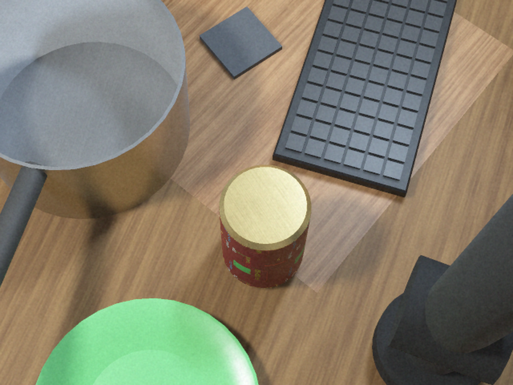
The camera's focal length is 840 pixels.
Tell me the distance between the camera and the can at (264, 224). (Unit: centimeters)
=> Approximately 66.3 cm
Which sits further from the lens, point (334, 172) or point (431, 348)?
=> Point (334, 172)
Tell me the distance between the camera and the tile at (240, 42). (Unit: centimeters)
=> Approximately 85.1 cm
